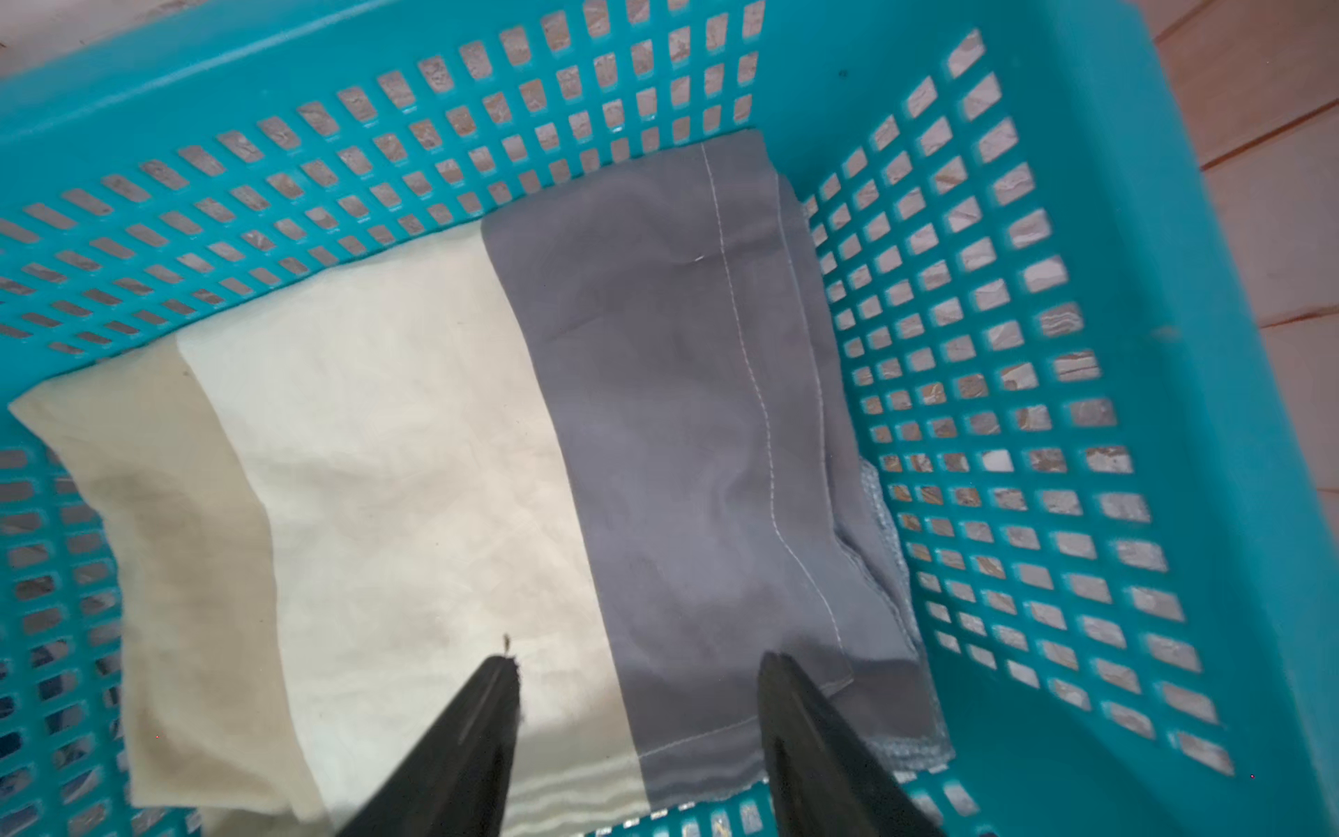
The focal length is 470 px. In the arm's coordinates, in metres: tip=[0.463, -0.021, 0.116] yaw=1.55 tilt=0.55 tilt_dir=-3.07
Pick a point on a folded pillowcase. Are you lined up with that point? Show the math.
Folded pillowcase: at (508, 470)
Spot straight below the gripper: (663, 592)
Gap right in the picture: about -0.055 m
Gap up in the picture: about 0.038 m
Picture right, in the arm's axes = (cos(yaw), sin(yaw)) = (cos(1.55), sin(1.55)) = (0.021, 1.000)
Picture up, in the arm's axes = (-sin(yaw), cos(yaw)) = (-1.000, 0.021)
Move = gap right * picture right + gap up * picture up = -0.055 * (0.021, 1.000) + 0.038 * (-1.000, 0.021) = (-0.039, -0.054) m
New position = tip + move = (0.463, -0.021) + (-0.039, -0.054) = (0.424, -0.075) m
Distance to move = sqrt((-0.039)^2 + (-0.054)^2) = 0.067 m
Lined up (within 0.02 m)? 0.067 >= 0.02, so no
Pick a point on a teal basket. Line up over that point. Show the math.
Teal basket: at (1086, 218)
Spot straight below the gripper: (663, 592)
Gap right in the picture: about 0.089 m
Gap up in the picture: about 0.090 m
Picture right, in the arm's axes = (cos(yaw), sin(yaw)) = (cos(1.55), sin(1.55)) = (0.021, 1.000)
Picture up, in the arm's axes = (-sin(yaw), cos(yaw)) = (-1.000, 0.021)
Move = gap right * picture right + gap up * picture up = 0.089 * (0.021, 1.000) + 0.090 * (-1.000, 0.021) = (-0.088, 0.091) m
New position = tip + move = (0.463, -0.021) + (-0.088, 0.091) = (0.375, 0.070) m
Distance to move = sqrt((-0.088)^2 + 0.091^2) = 0.127 m
Lined up before the move (within 0.02 m)? 0.127 >= 0.02, so no
